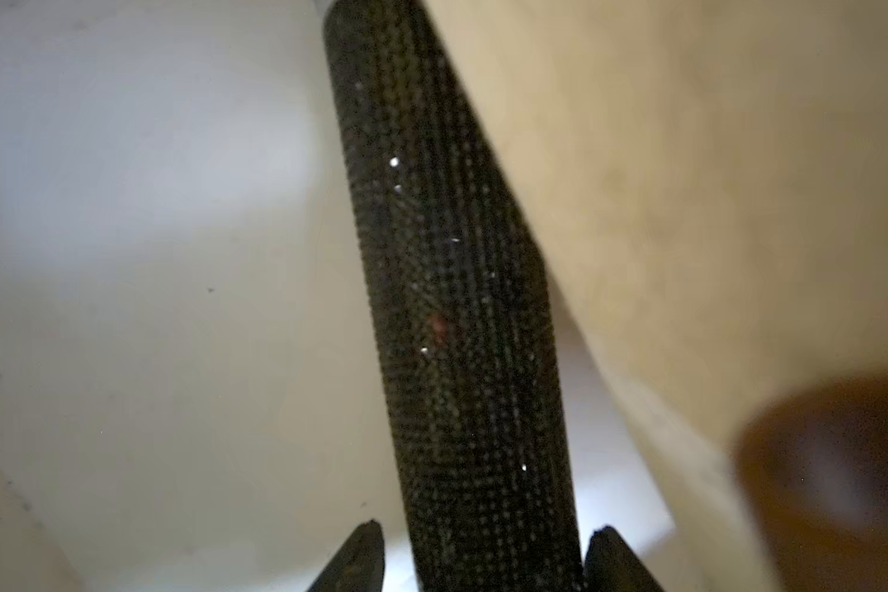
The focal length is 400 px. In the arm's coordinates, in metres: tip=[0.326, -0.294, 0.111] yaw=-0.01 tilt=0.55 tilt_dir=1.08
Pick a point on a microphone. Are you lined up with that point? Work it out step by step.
Microphone: at (449, 316)
Going straight down, the gripper lands at: (479, 547)
Gap right in the picture ≈ -0.012 m
Gap up in the picture ≈ 0.051 m
Picture right, in the arm's axes = (cos(yaw), sin(yaw)) = (cos(-0.01), sin(-0.01)) = (1.000, -0.010)
Picture up, in the arm's axes = (-sin(yaw), cos(yaw)) = (0.010, 1.000)
Move = gap right × picture right + gap up × picture up = -0.012 × (1.000, -0.010) + 0.051 × (0.010, 1.000) = (-0.011, 0.051) m
Goal = tip + move = (0.326, -0.294) + (-0.011, 0.051) = (0.315, -0.243) m
Distance to move = √((-0.011)² + 0.051²) = 0.052 m
Lined up (within 0.02 m)? 0.052 ≥ 0.02, so no
